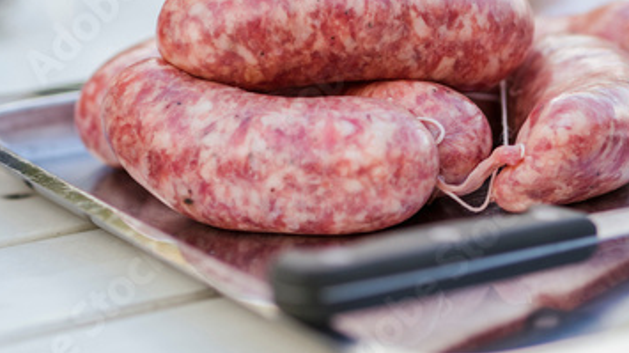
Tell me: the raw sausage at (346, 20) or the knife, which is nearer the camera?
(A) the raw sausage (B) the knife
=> B
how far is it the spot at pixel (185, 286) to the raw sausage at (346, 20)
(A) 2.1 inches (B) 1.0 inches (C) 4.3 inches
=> C
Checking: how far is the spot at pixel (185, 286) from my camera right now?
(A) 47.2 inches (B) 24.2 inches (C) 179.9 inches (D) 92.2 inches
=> B
